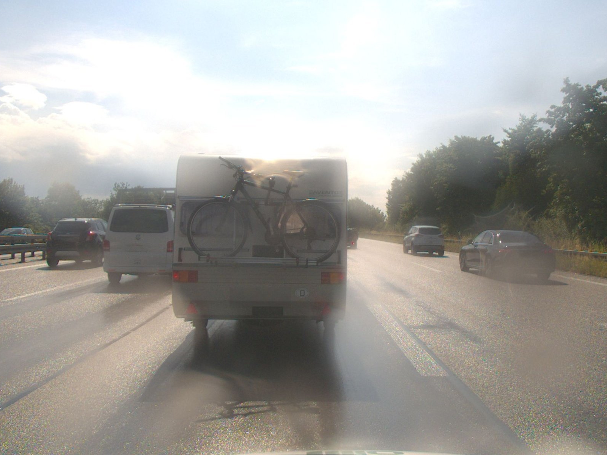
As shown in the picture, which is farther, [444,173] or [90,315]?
[444,173]

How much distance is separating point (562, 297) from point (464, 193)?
3656cm

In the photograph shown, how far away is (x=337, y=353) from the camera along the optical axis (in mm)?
7422

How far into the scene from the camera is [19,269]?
20.9 m

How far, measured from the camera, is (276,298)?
745 centimetres

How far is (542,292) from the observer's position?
14778 millimetres

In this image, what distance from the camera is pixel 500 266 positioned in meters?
18.5

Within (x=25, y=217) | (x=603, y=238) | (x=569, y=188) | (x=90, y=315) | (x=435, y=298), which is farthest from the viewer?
(x=25, y=217)

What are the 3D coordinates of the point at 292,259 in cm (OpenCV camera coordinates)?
(-13, 35, 710)

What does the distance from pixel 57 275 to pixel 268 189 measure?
1323cm

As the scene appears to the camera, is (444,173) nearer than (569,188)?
No

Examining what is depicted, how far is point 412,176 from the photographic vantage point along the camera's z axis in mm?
68923

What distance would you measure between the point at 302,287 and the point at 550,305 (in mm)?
7046

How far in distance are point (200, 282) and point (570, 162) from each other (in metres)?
26.9

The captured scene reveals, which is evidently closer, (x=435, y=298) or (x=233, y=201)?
(x=233, y=201)

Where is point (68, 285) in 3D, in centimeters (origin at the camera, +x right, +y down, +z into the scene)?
(-579, 137, 1532)

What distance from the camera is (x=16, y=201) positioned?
77.3 meters

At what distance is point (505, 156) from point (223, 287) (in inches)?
1742

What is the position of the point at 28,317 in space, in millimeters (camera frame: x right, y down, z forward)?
(-4425, 1379, 10020)

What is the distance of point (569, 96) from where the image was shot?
1235 inches

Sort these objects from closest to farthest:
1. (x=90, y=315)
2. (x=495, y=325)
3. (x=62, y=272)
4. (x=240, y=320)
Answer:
1. (x=240, y=320)
2. (x=495, y=325)
3. (x=90, y=315)
4. (x=62, y=272)

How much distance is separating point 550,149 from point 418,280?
1680 cm

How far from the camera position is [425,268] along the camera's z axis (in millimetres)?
22968
